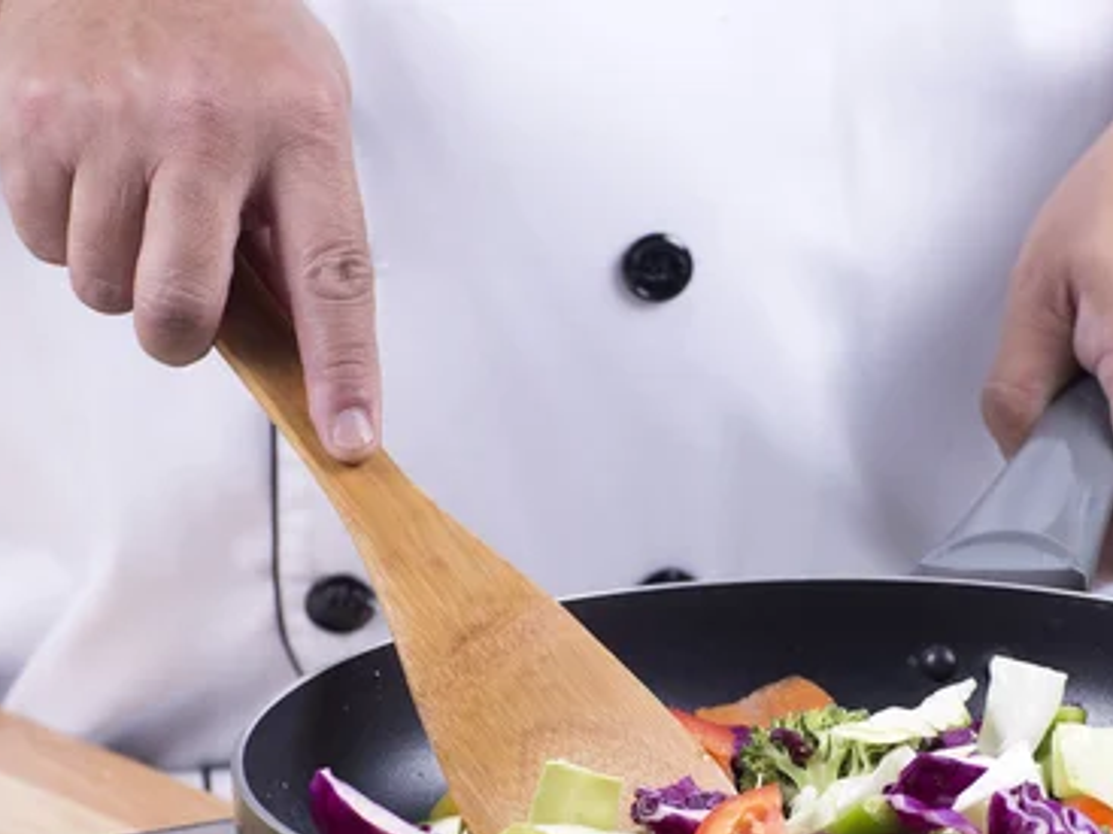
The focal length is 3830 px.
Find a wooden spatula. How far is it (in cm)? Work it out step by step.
Location: (465, 617)
Edge pixels: (228, 301), (629, 786)
Span in pixels = sqrt((629 - 228)**2 + (786 - 301)**2) = 629 px
Physical span ~ 17.2 cm
Distance = focal length * physical span / span in pixels = 3830 * 17.2 / 629 = 104.7 cm
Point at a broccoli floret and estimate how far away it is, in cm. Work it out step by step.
Location: (805, 750)
Edge pixels: (735, 765), (887, 747)
Span in pixels = sqrt((887 - 735)**2 + (765 - 747)**2) = 153 px
Physical span ~ 4.1 cm
Distance = focal length * physical span / span in pixels = 3830 * 4.1 / 153 = 102.6 cm
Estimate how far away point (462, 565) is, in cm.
105.6
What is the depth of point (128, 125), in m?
1.057
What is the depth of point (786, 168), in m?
1.388
